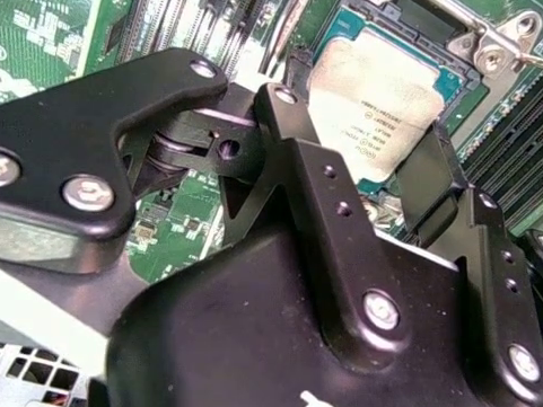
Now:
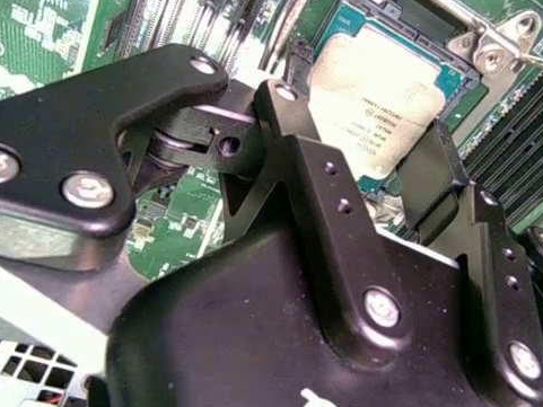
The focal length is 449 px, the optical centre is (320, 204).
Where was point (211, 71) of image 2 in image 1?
[211, 75]
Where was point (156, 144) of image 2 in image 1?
[156, 148]
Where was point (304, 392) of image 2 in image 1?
[303, 395]
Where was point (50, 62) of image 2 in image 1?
[52, 66]
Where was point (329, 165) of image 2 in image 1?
[328, 168]
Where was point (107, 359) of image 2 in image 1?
[107, 361]
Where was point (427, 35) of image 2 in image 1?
[427, 36]
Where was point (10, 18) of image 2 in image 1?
[12, 23]
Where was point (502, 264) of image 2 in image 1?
[502, 267]
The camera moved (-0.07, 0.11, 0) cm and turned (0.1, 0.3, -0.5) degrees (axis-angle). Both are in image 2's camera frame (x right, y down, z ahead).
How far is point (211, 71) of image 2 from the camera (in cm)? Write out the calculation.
In image 1: (211, 75)
Lens distortion: small
Corrected for the turn = (211, 75) rotated by (-0.1, -0.3, 0.5) degrees = (210, 75)
Shift in y = 75 - 71 = 4 px, too small to triangulate
Estimated depth: about 11.0 cm
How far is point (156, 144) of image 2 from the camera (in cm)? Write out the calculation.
In image 1: (156, 148)
Lens distortion: small
Corrected for the turn = (156, 148) rotated by (-0.1, -0.3, 0.5) degrees = (154, 147)
Shift in y = 147 - 144 = 3 px, too small to triangulate
Estimated depth: about 11.1 cm
